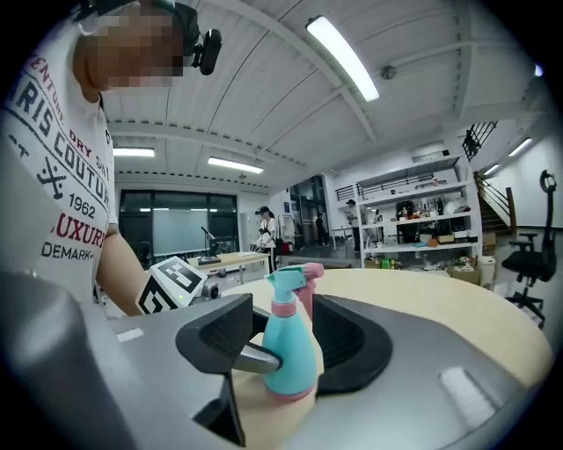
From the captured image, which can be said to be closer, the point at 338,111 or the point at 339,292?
the point at 339,292

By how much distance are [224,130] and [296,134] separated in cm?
130.0

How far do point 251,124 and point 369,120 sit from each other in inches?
81.87

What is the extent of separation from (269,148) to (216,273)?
3478 millimetres

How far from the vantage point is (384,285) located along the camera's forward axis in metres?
0.437

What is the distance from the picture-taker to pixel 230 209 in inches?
168.22

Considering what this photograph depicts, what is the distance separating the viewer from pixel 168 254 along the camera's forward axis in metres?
2.988

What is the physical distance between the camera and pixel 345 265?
2.819m

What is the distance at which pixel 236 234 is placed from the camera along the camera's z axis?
4.329m

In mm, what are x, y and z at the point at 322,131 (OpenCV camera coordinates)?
(755, -1829, 2113)

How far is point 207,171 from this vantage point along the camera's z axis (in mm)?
3086

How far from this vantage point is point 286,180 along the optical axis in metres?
4.064

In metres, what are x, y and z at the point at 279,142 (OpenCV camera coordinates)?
(-0.057, -1.730, 2.402)

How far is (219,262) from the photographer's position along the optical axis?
137.0cm

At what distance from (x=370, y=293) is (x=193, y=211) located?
438.1 cm

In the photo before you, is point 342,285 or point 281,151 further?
point 281,151
